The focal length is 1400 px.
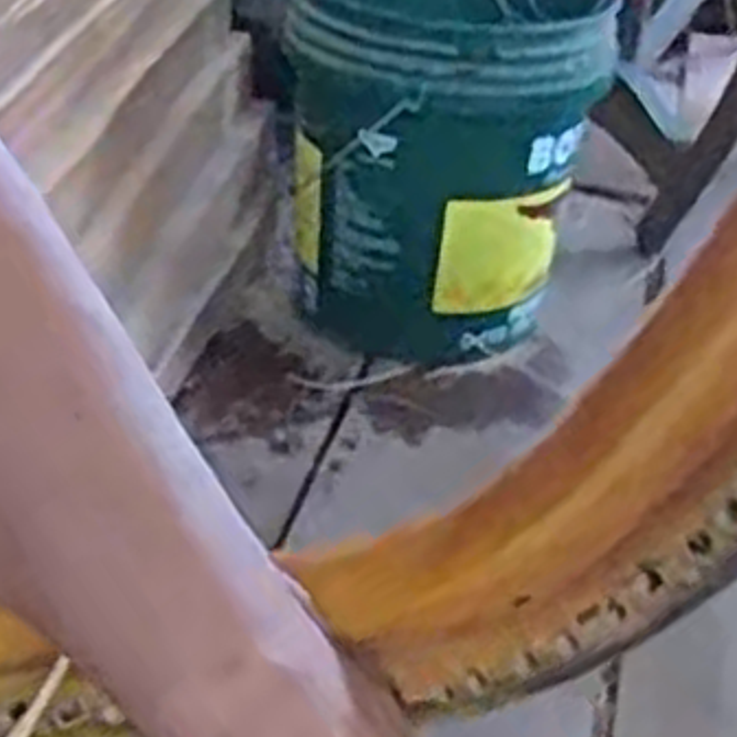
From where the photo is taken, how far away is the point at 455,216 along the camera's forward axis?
1.28 metres

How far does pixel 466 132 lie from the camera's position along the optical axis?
4.092 feet

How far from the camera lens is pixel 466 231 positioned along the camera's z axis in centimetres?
128.2

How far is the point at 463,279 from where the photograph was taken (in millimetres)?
1306

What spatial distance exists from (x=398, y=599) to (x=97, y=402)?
8.3 cm

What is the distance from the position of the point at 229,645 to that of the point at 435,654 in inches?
2.04

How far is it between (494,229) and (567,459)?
1016 millimetres

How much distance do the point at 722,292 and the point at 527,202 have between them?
1050 mm

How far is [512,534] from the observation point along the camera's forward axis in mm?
301

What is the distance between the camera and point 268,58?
1.51m

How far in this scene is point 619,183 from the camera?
170.4cm

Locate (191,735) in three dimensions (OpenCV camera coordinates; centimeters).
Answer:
(-3.7, 7.8, 29.1)

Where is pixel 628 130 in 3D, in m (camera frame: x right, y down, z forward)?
(0.282, -0.256, 1.572)

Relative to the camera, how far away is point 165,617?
0.30m

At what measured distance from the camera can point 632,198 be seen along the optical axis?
1687mm

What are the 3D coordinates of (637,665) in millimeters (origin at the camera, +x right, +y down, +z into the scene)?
(198, 219, 1027)

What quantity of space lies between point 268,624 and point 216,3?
1265mm

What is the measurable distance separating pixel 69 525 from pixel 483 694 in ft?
0.34
